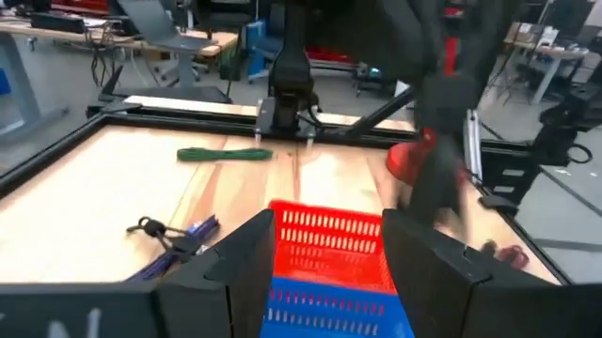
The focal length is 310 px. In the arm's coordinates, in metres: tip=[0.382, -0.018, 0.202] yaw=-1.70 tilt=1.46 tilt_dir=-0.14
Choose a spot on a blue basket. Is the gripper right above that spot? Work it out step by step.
Blue basket: at (314, 310)
Spot straight below the gripper: below the picture
Offset right in the picture ~ 0.019 m
Offset up in the picture ~ 0.104 m
Picture right, in the arm's axes = (cos(yaw), sin(yaw)) = (cos(-1.70), sin(-1.70)) = (-0.129, -0.992)
Picture up, in the arm's axes = (-sin(yaw), cos(yaw)) = (0.992, -0.129)
Move = offset right * picture right + offset up * picture up = 0.019 * (-0.129, -0.992) + 0.104 * (0.992, -0.129) = (0.101, -0.032) m
New position = tip + move = (0.382, -0.018) + (0.101, -0.032) = (0.483, -0.050) m
Length of the move = sqrt(0.101**2 + (-0.032)**2) = 0.106 m
Lined up (within 0.02 m)? 0.106 >= 0.02, so no
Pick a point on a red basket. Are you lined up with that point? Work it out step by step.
Red basket: at (329, 238)
Spot straight below the gripper: below the picture
Offset right in the picture ~ 0.039 m
Offset up in the picture ~ 0.210 m
Picture right, in the arm's axes = (cos(yaw), sin(yaw)) = (cos(-1.70), sin(-1.70)) = (-0.129, -0.992)
Picture up, in the arm's axes = (-sin(yaw), cos(yaw)) = (0.992, -0.129)
Move = offset right * picture right + offset up * picture up = 0.039 * (-0.129, -0.992) + 0.210 * (0.992, -0.129) = (0.203, -0.066) m
New position = tip + move = (0.382, -0.018) + (0.203, -0.066) = (0.585, -0.084) m
Length of the move = sqrt(0.203**2 + (-0.066)**2) = 0.213 m
Lined up (within 0.02 m)? 0.213 >= 0.02, so no
